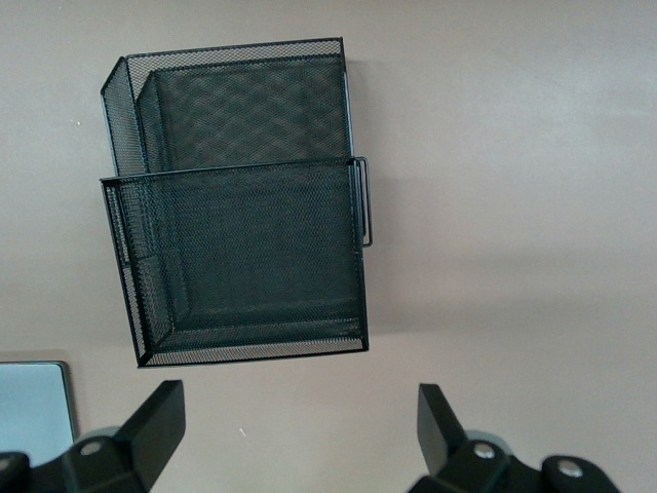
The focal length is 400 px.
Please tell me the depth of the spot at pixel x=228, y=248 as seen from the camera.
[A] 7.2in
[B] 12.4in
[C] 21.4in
C
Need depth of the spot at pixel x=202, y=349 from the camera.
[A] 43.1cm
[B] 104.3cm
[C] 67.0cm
A
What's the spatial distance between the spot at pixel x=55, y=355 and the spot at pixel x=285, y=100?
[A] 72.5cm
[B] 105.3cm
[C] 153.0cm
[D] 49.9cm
D
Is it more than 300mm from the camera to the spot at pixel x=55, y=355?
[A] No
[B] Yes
B
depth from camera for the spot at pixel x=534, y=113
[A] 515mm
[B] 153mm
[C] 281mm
A
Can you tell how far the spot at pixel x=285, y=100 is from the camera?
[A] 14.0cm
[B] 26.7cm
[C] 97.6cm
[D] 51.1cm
D
